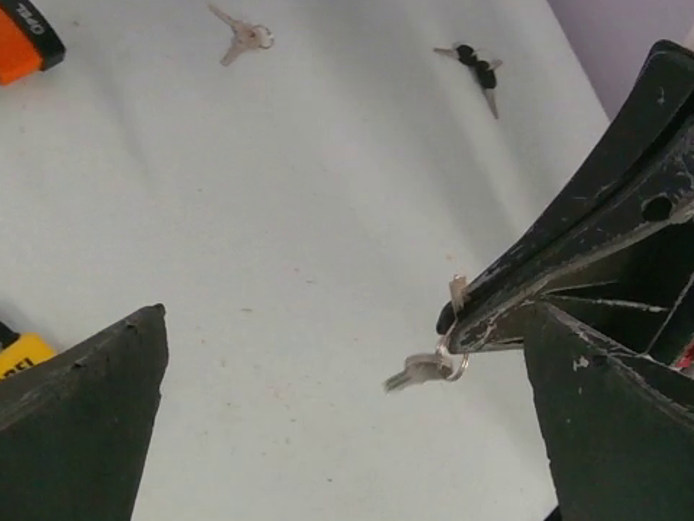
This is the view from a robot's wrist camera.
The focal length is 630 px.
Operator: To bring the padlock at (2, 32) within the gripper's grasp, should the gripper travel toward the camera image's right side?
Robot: no
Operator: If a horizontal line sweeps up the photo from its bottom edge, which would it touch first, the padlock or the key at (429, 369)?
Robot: the key
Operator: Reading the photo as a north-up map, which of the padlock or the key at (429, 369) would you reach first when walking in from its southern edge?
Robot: the key
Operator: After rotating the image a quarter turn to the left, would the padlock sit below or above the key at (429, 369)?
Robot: below
